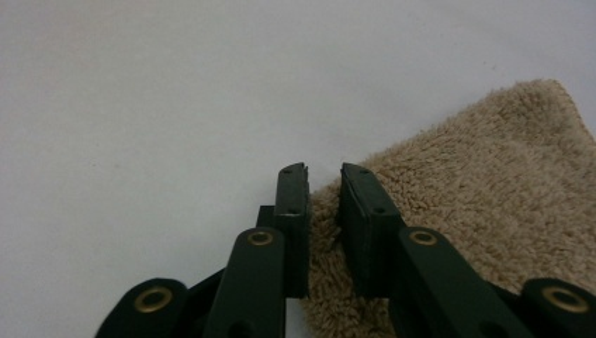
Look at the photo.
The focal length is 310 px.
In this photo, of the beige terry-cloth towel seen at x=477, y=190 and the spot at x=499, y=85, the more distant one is the spot at x=499, y=85.
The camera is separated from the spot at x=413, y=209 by 3.6 in.
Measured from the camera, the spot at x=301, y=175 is 3.5 in away.
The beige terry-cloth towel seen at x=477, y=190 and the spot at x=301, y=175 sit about 2.1 in from each other.
